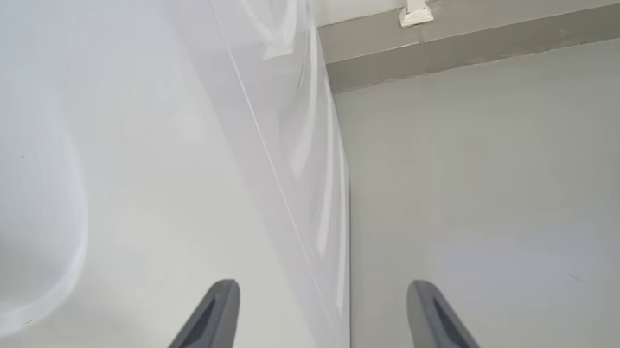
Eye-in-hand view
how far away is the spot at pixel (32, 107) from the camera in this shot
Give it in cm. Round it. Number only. 21
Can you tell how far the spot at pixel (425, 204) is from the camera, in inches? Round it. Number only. 24
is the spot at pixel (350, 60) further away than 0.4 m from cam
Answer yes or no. Yes.
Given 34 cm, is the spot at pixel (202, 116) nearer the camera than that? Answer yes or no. Yes.
